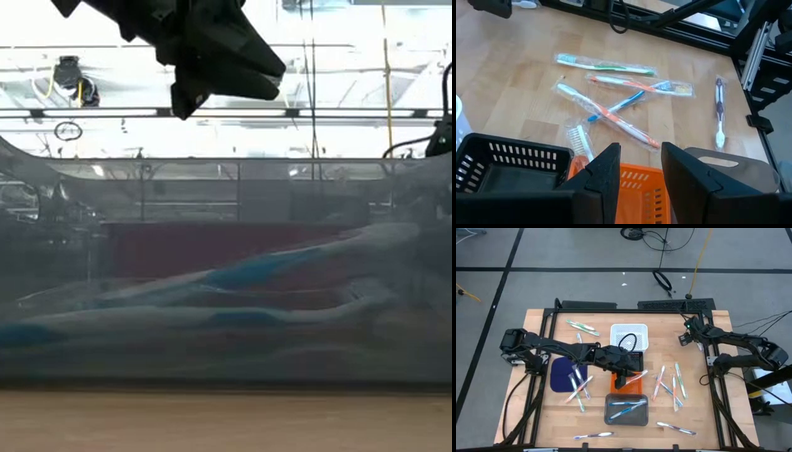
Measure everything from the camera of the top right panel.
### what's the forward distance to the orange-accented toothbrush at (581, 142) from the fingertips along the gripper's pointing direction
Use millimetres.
92 mm.

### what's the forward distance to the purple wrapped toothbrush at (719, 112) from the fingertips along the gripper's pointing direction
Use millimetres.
264 mm.

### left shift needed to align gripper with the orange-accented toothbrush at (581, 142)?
Yep.

